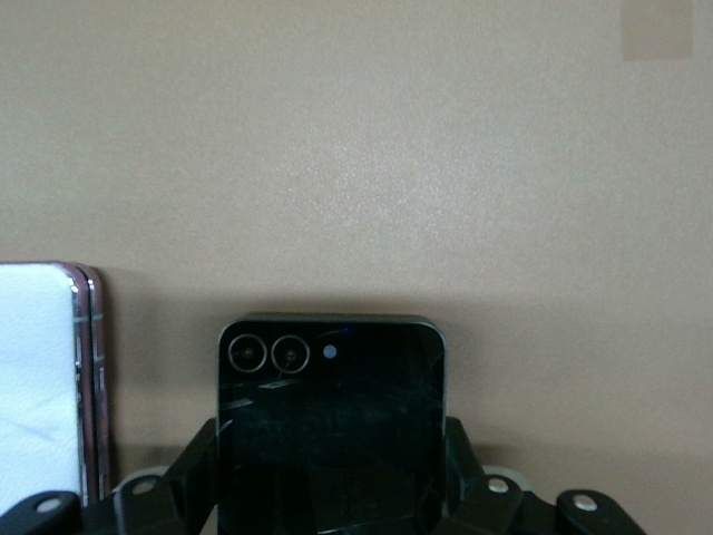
Input: Of the point at (332,441) and the point at (552,509), which lies nearer to the camera?
Output: I'd say the point at (552,509).
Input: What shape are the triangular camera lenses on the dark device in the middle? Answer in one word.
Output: Round
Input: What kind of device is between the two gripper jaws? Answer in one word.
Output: Phone
Input: What's the depth to the point at (272,36)?
Output: I'd estimate 143 mm.
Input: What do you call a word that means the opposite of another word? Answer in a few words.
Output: An antonym
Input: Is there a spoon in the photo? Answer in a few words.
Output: No, there isn't
